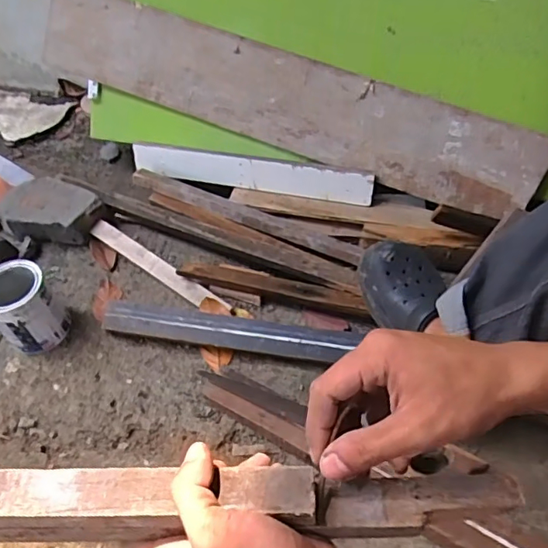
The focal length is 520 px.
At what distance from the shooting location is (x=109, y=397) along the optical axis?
0.85 m

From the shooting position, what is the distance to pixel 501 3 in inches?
38.13

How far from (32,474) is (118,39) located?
938mm

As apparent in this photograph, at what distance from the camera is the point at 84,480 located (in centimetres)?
29.9

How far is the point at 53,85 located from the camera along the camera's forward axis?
1.39 meters

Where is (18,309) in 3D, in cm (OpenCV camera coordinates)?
(-40.4, 5.7, 81.5)

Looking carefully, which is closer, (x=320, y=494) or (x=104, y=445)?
(x=320, y=494)

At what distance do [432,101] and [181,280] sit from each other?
0.56m

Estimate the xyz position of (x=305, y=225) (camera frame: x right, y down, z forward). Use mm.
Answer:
(60, -94, 1023)

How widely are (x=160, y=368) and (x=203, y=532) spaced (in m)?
0.64

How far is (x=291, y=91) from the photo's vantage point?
1004 millimetres

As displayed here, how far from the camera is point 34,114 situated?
1.30 metres

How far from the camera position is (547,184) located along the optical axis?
97.9 cm

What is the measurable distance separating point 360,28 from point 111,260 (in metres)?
0.65

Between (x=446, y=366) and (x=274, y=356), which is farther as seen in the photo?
(x=274, y=356)

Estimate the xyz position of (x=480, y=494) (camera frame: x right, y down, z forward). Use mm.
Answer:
(123, 131, 309)

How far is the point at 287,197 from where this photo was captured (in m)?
1.06

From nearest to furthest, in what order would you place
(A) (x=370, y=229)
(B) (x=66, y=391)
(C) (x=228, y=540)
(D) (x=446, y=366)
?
(C) (x=228, y=540) < (D) (x=446, y=366) < (B) (x=66, y=391) < (A) (x=370, y=229)

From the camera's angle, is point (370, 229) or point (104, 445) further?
point (370, 229)

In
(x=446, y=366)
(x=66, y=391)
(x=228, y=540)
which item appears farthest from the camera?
(x=66, y=391)

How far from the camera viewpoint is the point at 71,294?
988mm

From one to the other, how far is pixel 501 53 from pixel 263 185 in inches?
19.99

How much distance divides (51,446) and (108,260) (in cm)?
36.9
